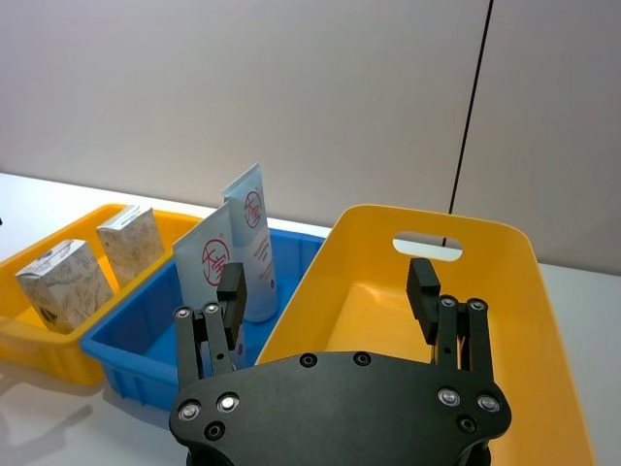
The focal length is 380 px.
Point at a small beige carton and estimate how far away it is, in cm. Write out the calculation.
Position in the image: (129, 244)
Edges: (106, 255), (159, 232)
Span in pixels = √((159 − 106)² + (255 − 232)²) = 58 px
True span ≈ 6.6 cm
Distance from the camera = focal length × true span / span in pixels = 380 × 6.6 / 58 = 43.2 cm
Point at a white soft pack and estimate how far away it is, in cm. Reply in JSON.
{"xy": [63, 280], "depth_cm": 35.7}
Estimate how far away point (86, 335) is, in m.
0.33
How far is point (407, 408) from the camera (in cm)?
10.5
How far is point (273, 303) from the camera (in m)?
0.44
